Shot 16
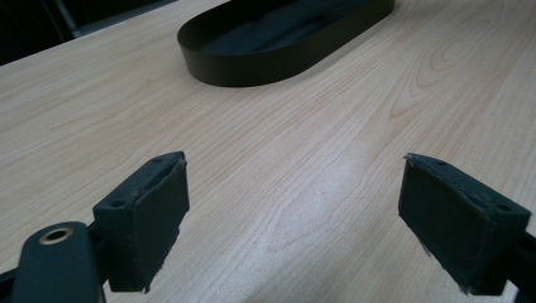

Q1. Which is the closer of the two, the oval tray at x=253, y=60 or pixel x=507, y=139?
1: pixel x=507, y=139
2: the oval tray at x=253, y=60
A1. 1: pixel x=507, y=139

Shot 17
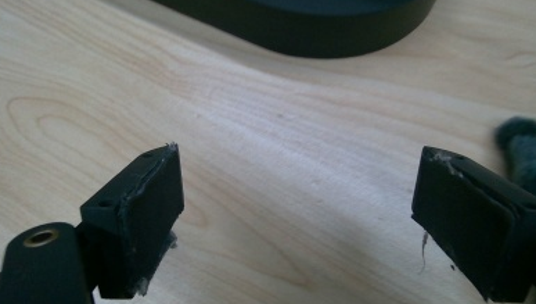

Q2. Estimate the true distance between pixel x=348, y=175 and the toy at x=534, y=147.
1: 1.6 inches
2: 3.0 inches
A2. 2: 3.0 inches

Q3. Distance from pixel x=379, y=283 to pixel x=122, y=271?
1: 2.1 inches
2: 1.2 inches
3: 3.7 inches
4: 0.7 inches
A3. 3: 3.7 inches

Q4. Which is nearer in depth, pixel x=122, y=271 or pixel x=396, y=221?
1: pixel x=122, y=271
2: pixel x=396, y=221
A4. 1: pixel x=122, y=271

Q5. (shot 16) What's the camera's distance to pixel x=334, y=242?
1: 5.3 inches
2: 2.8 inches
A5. 1: 5.3 inches

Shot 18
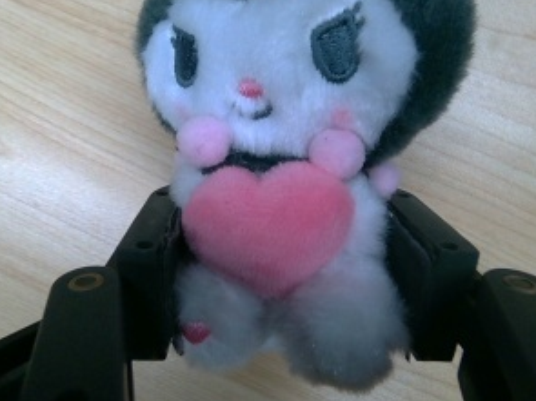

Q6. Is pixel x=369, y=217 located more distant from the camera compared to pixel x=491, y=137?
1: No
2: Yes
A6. 1: No

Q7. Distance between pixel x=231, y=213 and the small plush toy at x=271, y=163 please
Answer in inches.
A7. 0.5 inches

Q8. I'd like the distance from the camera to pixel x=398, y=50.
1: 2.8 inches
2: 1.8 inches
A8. 1: 2.8 inches

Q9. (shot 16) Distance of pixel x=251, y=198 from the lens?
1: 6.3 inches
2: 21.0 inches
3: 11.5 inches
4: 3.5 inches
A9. 1: 6.3 inches

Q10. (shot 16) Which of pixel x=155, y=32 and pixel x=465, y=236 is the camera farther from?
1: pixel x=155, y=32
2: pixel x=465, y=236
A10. 1: pixel x=155, y=32

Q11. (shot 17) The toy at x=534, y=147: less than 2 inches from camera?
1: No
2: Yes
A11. 1: No

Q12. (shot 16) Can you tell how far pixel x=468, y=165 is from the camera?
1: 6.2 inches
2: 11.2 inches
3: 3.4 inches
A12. 1: 6.2 inches

